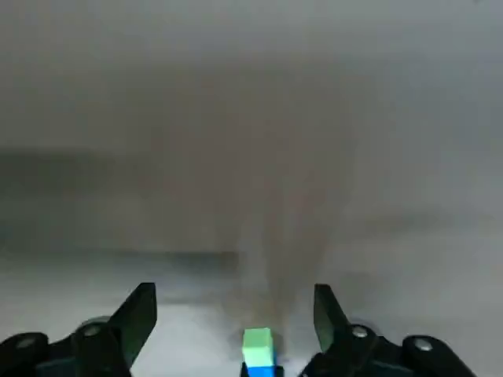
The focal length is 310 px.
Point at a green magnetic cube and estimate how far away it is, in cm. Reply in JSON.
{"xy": [257, 339], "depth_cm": 19.2}
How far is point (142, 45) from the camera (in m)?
0.136
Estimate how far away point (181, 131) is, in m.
0.144
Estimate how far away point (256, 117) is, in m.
0.140
